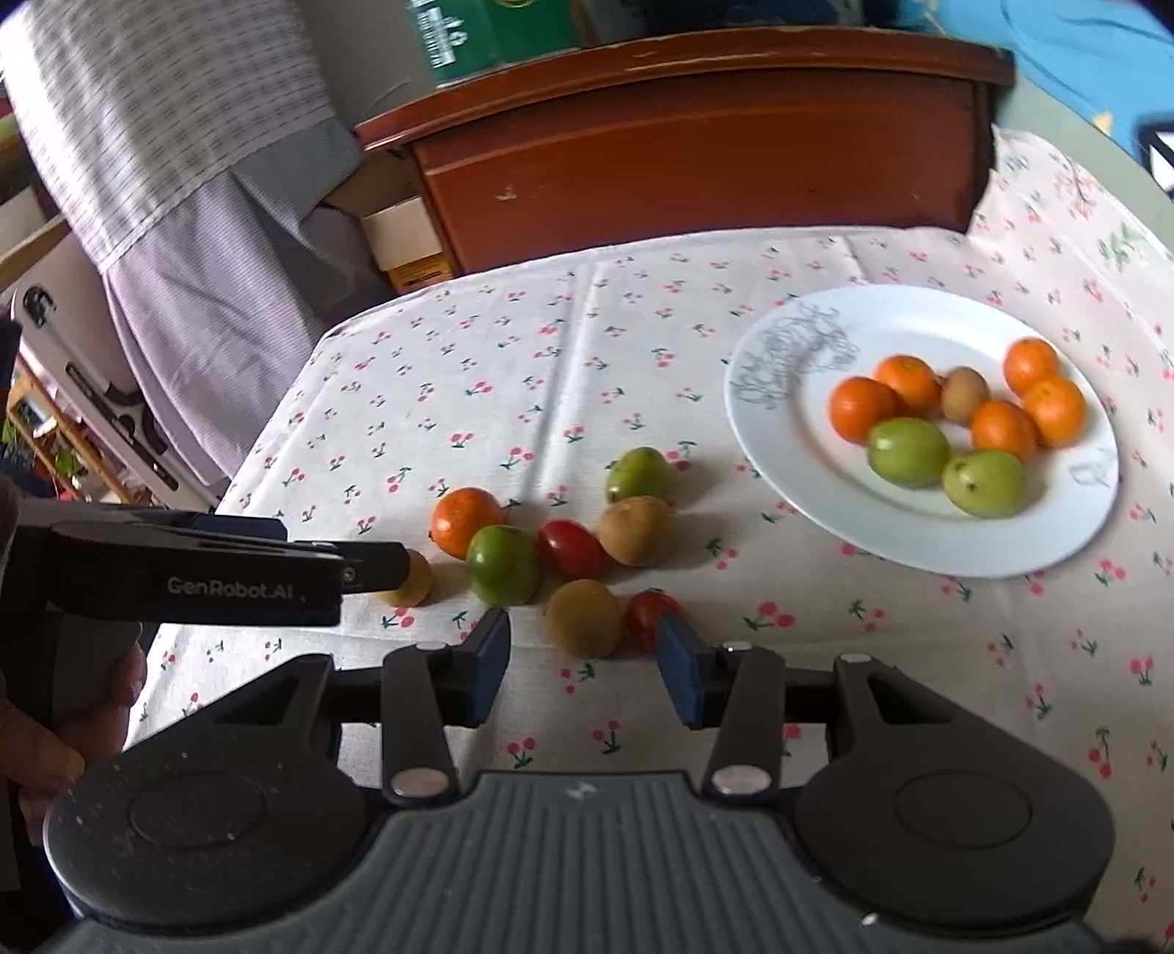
| true width of the kiwi at (585,614) (cm) | 2.7 |
| the white plate at (800,349) ↔ the kiwi at (585,614) distance (cm) | 18.1 |
